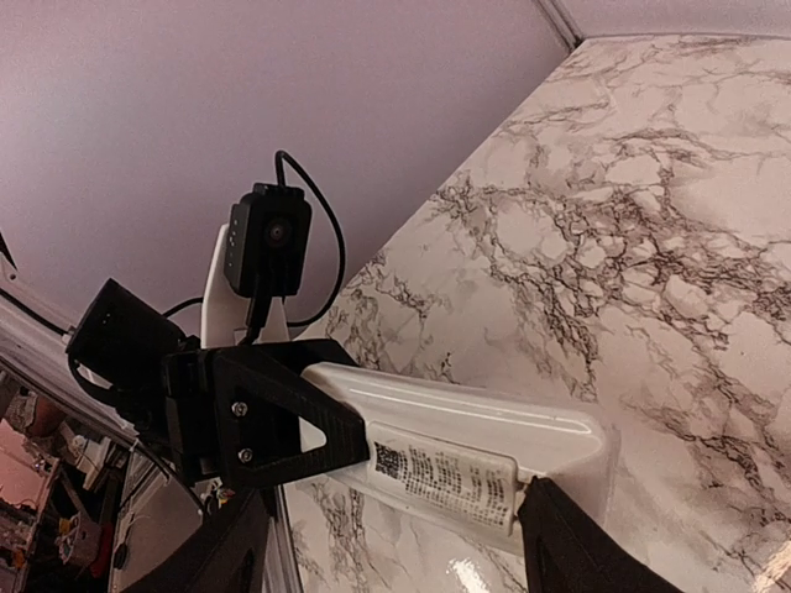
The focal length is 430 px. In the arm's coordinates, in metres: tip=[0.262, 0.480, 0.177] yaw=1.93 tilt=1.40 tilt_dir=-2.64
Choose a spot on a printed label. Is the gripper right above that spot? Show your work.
Printed label: at (471, 482)
Where the gripper would land: (465, 533)
Offset right in the image ≈ 0.009 m
Offset up in the image ≈ 0.010 m
Image right, in the arm's axes = (cos(yaw), sin(yaw)) = (cos(1.93), sin(1.93)) = (-0.352, 0.936)
Image up, in the arm's axes = (-sin(yaw), cos(yaw)) = (-0.936, -0.352)
Move = offset right × image right + offset up × image up = 0.009 × (-0.352, 0.936) + 0.010 × (-0.936, -0.352) = (-0.013, 0.005) m
New position = tip + move = (0.262, 0.480) + (-0.013, 0.005) = (0.249, 0.485) m
Length of the move = √((-0.013)² + 0.005²) = 0.014 m
Lined up (within 0.02 m)? 0.014 < 0.02, so yes
